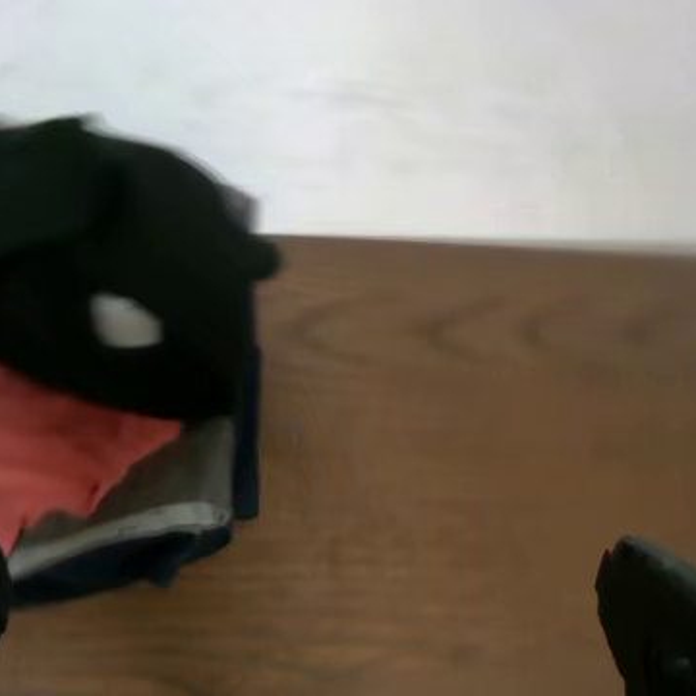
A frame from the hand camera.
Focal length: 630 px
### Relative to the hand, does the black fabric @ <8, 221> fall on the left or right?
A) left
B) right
A

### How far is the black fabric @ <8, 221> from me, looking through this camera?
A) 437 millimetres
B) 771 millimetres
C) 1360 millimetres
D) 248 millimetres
D

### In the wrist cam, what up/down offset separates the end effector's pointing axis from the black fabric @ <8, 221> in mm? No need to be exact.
8 millimetres up

